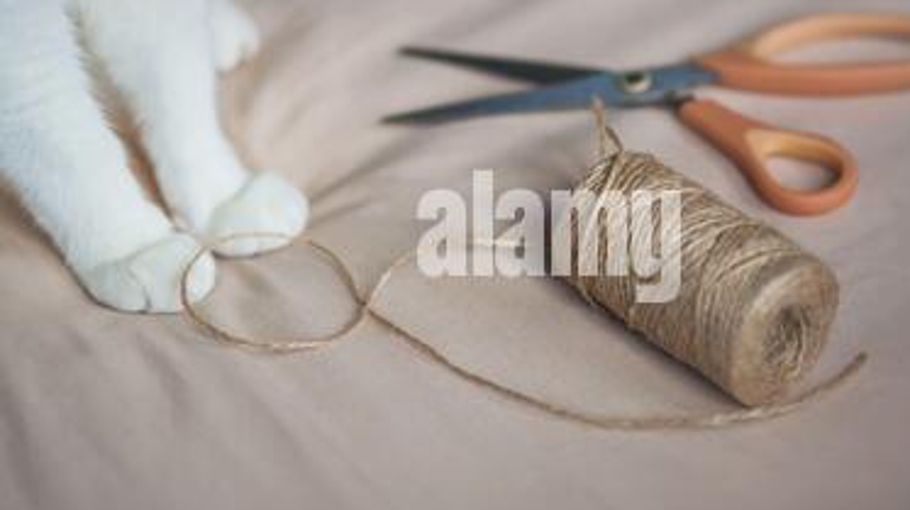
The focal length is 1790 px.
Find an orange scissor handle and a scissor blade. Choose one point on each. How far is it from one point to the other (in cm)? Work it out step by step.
Orange scissor handle: pixel (845, 76), depth ≈ 61.6 cm
Scissor blade: pixel (567, 96), depth ≈ 61.4 cm
Offset across the image ≈ 9.6 cm
Depth offset = 61.6 - 61.4 = 0.2 cm
Total distance = √(offset across the image² + depth offset²) = √(9.6² + 0.2²) = 9.6 cm
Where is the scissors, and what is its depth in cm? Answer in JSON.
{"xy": [738, 76], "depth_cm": 62.2}
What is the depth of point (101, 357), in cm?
54.1
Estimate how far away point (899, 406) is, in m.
0.519
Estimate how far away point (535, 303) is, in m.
0.560
